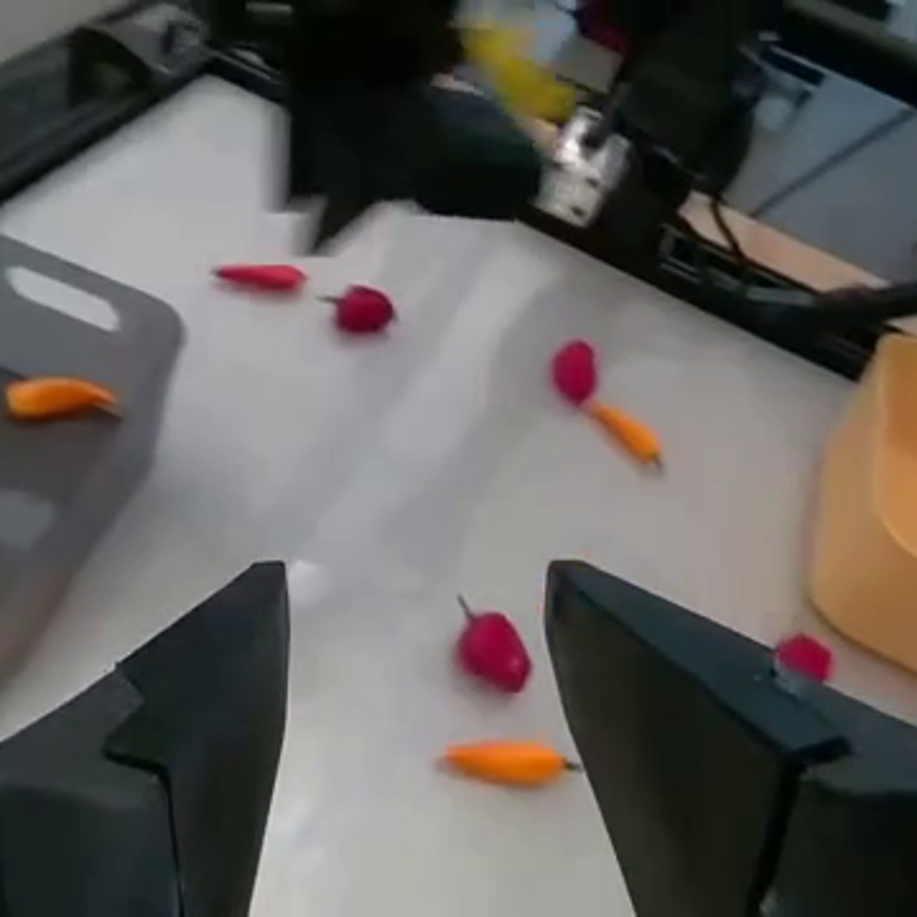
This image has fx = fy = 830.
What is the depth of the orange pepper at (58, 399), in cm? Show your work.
Physical size ≈ 5.3 cm
Edge pixels: (6, 399), (115, 399)
Size in pixels = 115 - 6 = 109 px
Depth = focal length · physical size / size in pixels = 830 · 5.3 / 109 = 40.4 cm
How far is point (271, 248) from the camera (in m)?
0.56
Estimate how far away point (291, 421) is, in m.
0.46
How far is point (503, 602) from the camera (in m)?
0.42
